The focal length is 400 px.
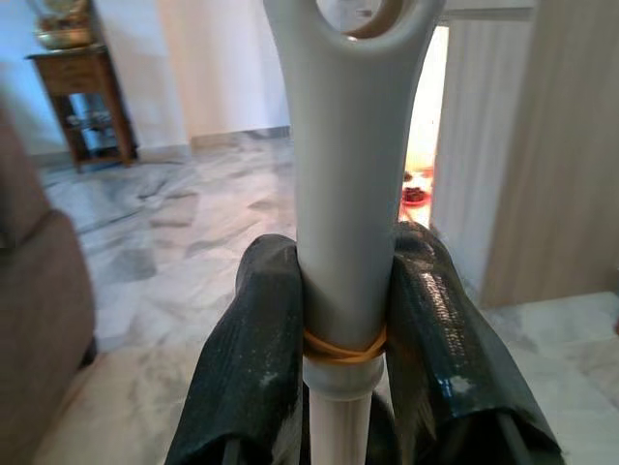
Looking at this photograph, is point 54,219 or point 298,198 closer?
point 298,198

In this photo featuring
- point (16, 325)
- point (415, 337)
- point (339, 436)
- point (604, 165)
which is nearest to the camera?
point (415, 337)

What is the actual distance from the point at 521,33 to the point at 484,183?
36.2 cm

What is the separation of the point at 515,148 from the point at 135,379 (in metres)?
1.093

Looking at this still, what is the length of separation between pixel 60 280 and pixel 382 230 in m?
0.986

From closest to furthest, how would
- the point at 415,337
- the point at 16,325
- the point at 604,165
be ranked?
the point at 415,337
the point at 16,325
the point at 604,165

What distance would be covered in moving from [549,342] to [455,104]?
70.9 cm

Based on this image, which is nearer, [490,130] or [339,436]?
[339,436]

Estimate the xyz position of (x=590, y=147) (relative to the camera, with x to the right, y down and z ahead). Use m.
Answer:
(0.667, -0.195, 0.926)

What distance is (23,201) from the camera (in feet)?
2.734

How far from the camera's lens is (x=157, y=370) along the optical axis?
40.28 inches

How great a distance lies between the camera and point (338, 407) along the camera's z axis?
10.1cm

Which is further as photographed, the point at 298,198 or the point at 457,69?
the point at 457,69

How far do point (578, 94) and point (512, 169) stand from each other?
0.204 m

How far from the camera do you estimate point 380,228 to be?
2.86 inches

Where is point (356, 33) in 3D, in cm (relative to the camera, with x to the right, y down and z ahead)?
(0.8, -3.4, 6.8)

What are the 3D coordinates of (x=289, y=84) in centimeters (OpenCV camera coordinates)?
(-0.3, -2.4, 6.4)

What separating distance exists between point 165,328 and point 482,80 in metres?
1.114

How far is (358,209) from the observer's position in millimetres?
69

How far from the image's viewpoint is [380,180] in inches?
2.67

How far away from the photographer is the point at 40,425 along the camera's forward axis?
31.29 inches

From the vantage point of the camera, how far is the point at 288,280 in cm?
7.3

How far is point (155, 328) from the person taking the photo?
3.807 ft
